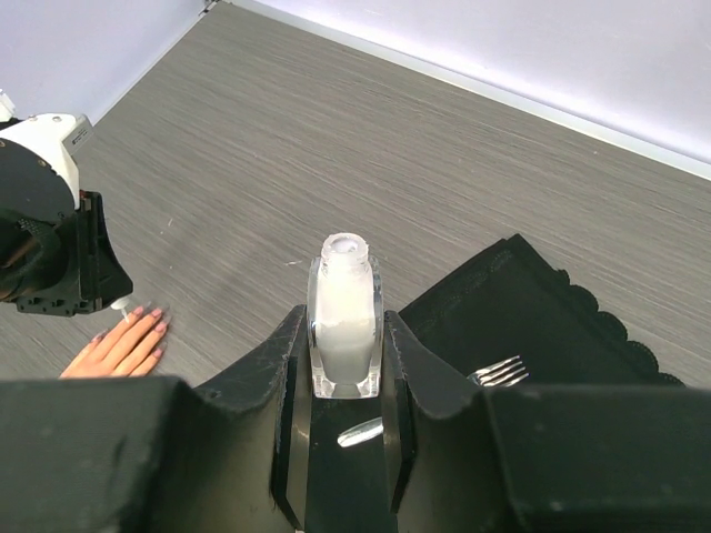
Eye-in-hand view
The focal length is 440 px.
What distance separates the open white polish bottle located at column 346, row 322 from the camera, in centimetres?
Roughly 11.6 cm.
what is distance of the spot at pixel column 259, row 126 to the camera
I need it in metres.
Looks like 0.618 m.
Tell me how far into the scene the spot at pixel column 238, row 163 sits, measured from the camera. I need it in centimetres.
Looks like 59.7 cm.
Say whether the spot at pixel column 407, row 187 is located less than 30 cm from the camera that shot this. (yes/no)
no
